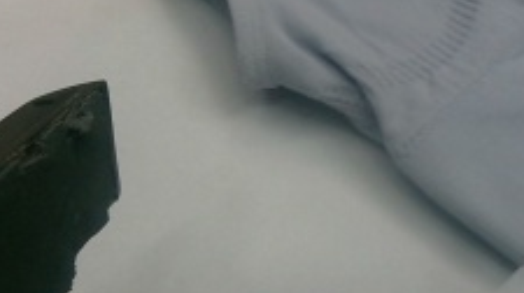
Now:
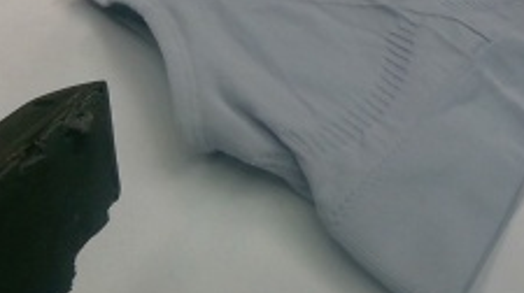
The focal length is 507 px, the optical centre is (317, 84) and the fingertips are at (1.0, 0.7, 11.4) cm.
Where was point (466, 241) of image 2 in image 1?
out of view
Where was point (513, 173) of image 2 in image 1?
out of view
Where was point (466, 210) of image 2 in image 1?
out of view
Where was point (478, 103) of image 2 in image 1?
out of view
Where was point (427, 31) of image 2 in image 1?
out of view
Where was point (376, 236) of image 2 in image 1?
[449, 168]
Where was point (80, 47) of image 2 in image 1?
[136, 0]
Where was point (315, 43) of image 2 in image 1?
out of view
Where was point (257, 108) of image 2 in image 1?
[323, 42]
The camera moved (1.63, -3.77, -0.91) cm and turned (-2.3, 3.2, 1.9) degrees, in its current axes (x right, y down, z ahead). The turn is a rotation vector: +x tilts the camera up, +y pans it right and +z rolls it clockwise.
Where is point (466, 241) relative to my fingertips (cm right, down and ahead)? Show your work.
Match in image 1: out of view, so can't triangulate
Estimated depth ≈ 21.0 cm
Right of the camera = (x - centre x) × depth / focal length = (466 - 317) × 21.0 / 507 = 6.2 cm
Down from the camera = (y - centre y) × depth / focal length = (241 - 84) × 21.0 / 507 = 6.5 cm
From the fingertips = (right, down, depth) - fingertips = (6.2, 6.5, 21.0) - (1.0, 0.7, 11.4) = (5.2, 5.8, 9.6) cm
Between the fingers? no
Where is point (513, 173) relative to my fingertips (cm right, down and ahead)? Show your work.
Match in image 1: out of view, so can't triangulate
Estimated depth ≈ 24.6 cm
Right of the camera = (x - centre x) × depth / focal length = (513 - 317) × 24.6 / 507 = 9.5 cm
Down from the camera = (y - centre y) × depth / focal length = (173 - 84) × 24.6 / 507 = 4.3 cm
From the fingertips = (right, down, depth) - fingertips = (9.5, 4.3, 24.6) - (1.0, 0.7, 11.4) = (8.5, 3.6, 13.2) cm
Between the fingers? no
